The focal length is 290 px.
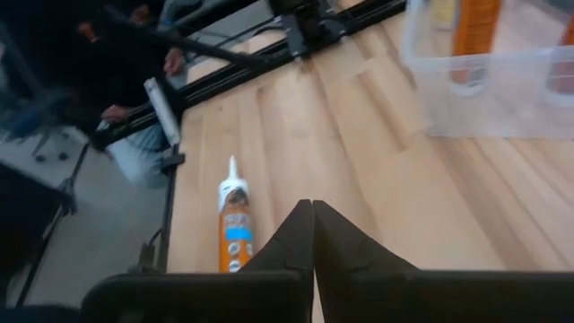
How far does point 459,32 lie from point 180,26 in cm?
78.9

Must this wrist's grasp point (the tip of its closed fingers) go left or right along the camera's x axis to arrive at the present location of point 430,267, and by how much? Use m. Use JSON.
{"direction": "right", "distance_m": 0.157}

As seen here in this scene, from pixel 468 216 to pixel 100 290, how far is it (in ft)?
1.296

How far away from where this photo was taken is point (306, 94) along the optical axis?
574 millimetres

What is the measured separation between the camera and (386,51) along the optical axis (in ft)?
1.823

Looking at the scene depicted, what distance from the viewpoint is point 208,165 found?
22.45 inches

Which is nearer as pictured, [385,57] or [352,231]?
[352,231]

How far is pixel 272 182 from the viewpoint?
1.593ft

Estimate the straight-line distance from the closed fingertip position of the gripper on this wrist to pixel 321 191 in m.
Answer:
0.334

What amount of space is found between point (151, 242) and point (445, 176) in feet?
1.525

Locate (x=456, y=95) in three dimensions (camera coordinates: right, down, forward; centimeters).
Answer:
(20.1, -7.8, 33.5)

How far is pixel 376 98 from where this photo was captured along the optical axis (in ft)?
1.640

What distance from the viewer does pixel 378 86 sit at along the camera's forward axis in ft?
1.686

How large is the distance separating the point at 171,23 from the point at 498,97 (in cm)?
89.2

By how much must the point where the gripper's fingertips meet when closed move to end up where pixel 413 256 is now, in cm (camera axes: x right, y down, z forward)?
(14.3, 9.2, 23.3)

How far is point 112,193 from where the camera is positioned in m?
2.089

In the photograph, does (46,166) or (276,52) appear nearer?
(276,52)

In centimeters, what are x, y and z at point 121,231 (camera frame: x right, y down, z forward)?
(-102.5, 43.5, 182.0)

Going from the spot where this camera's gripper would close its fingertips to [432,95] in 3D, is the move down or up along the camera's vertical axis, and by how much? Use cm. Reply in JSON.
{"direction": "up", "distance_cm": 10.0}

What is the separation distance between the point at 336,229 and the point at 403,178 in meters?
0.355

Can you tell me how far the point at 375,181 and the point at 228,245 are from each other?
0.224 metres

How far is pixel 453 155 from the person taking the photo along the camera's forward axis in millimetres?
392

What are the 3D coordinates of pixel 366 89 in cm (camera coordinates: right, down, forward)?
(14.8, -13.2, 52.1)

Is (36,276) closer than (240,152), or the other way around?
(240,152)

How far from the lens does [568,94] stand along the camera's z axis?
290 millimetres

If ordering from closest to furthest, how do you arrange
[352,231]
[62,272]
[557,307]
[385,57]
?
[557,307] < [352,231] < [385,57] < [62,272]

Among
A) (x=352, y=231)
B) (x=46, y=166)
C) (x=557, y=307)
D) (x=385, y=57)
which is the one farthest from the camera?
(x=46, y=166)
